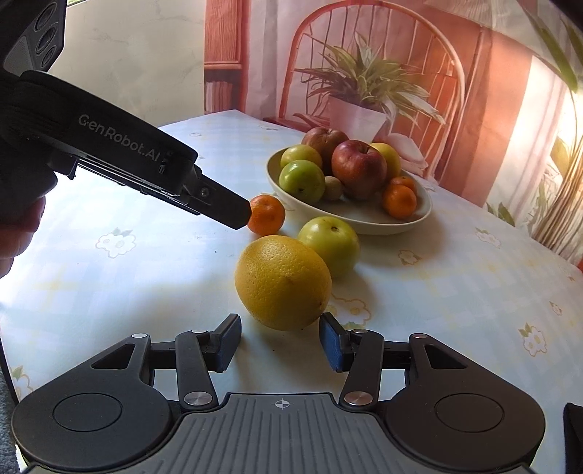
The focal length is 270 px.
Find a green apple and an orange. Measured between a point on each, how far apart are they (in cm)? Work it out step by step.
Green apple: at (328, 236), depth ≈ 18.3 cm
Orange: at (399, 201), depth ≈ 25.9 cm
Difference across the image ≈ 10.0 cm
Depth difference = 25.9 - 18.3 = 7.6 cm
Total distance = √(difference across the image² + depth difference²) = √(10.0² + 7.6²) = 12.6 cm
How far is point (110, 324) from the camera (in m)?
0.16
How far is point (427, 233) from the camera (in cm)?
27.1
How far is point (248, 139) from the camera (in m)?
0.43
